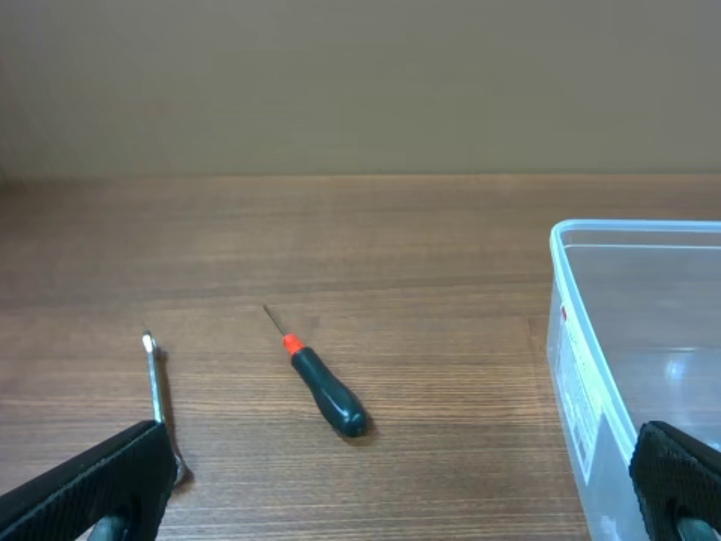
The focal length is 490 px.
Should the hand be moved left or right to match up with the container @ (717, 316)?
right

Camera view: the screwdriver left or right of the gripper?
left

I need the approach-axis distance from the fingertips to the screwdriver.
15.6 centimeters

For this image, determine the depth of the container.
32.8 centimeters

